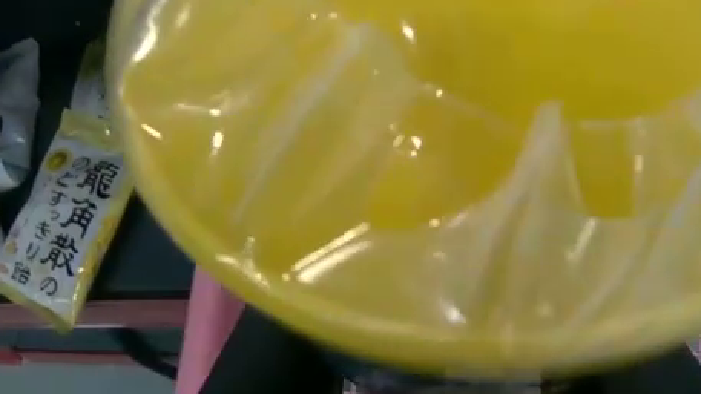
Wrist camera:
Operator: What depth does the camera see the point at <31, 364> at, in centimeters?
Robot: Estimated at 107.7 centimeters.
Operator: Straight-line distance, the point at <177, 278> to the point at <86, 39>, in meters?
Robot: Approximately 0.312 meters.
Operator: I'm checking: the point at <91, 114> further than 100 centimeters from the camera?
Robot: no
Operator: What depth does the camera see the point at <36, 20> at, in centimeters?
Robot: 56.0 centimeters from the camera.
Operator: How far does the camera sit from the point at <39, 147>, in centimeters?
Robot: It's about 57.0 centimeters away.
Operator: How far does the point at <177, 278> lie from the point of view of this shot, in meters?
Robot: Around 0.454 meters.
